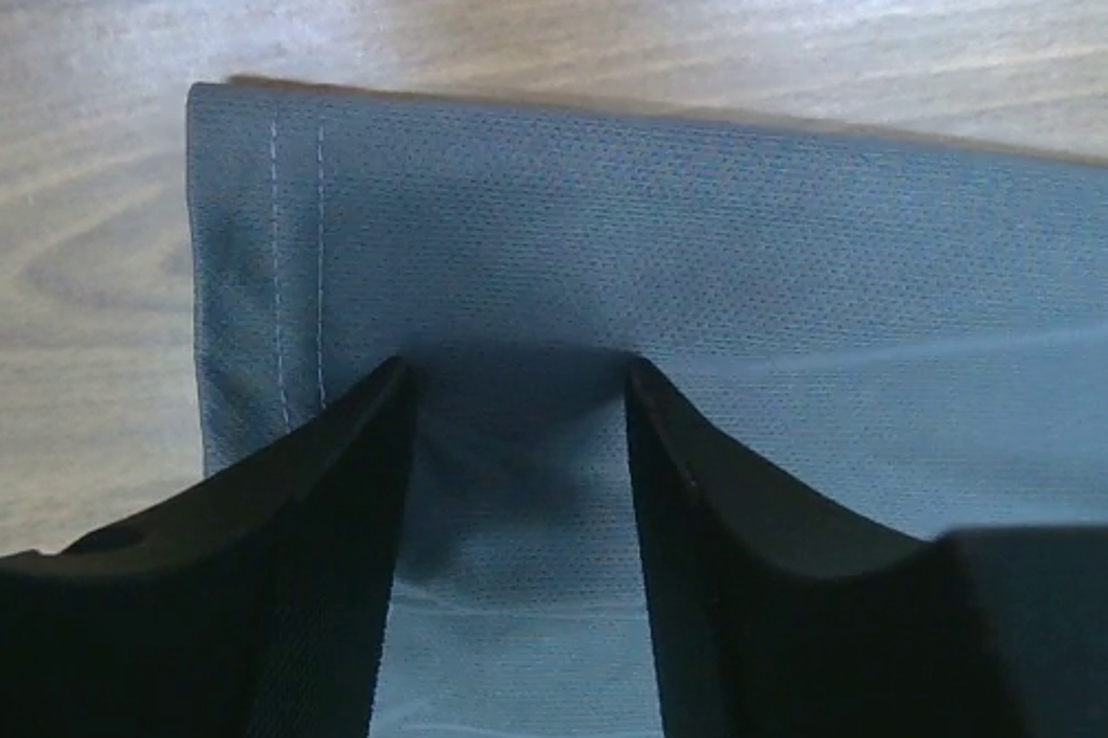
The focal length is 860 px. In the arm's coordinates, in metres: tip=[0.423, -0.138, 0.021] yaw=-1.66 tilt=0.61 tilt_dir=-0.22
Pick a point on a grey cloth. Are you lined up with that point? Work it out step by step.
Grey cloth: pixel (957, 337)
Going straight down, the gripper lands at: (513, 372)
Offset right in the picture ≈ 0.082 m
Offset up in the picture ≈ 0.003 m
Picture right, in the arm's axes = (cos(yaw), sin(yaw)) = (cos(-1.66), sin(-1.66)) = (-0.089, -0.996)
Picture up, in the arm's axes = (-sin(yaw), cos(yaw)) = (0.996, -0.089)
Move = offset right × picture right + offset up × picture up = 0.082 × (-0.089, -0.996) + 0.003 × (0.996, -0.089) = (-0.004, -0.082) m
Target = tip + move = (0.423, -0.138) + (-0.004, -0.082) = (0.419, -0.220) m
Distance to move = √((-0.004)² + (-0.082)²) = 0.082 m
Lined up (within 0.02 m)? 0.082 ≥ 0.02, so no
